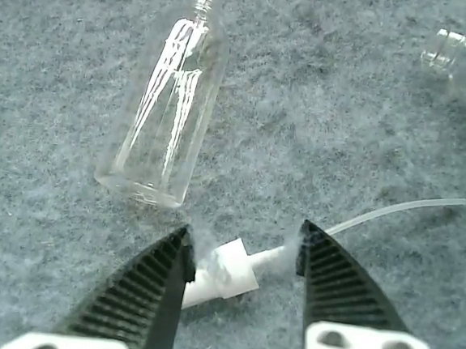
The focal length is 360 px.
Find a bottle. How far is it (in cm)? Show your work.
Position in the image: (147, 160)
Edges: (131, 80), (212, 107)
Span in the image = sqrt((212 - 131)^2 + (107 - 80)^2) = 85 px
Real span: about 4.9 cm
Depth = focal length * real span / span in the image = 360 * 4.9 / 85 = 20.8 cm
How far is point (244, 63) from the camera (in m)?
0.205
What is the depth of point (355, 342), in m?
0.074
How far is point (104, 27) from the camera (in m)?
0.218
